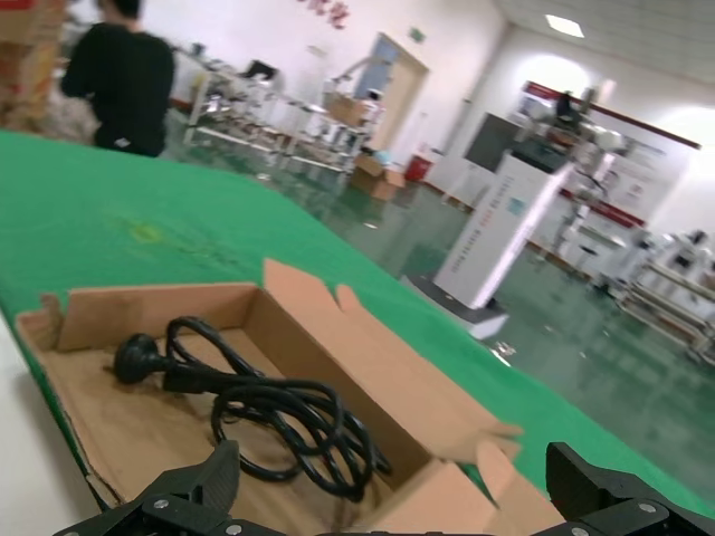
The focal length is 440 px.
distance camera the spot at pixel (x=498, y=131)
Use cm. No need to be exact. 638 centimeters
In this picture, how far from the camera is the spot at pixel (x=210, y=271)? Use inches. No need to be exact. 21 inches
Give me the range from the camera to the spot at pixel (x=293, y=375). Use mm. 417 millimeters
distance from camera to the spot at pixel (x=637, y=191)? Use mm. 5765 millimeters
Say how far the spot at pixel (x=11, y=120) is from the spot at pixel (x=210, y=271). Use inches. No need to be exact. 52 inches
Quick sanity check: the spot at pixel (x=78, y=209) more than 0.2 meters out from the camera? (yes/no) yes
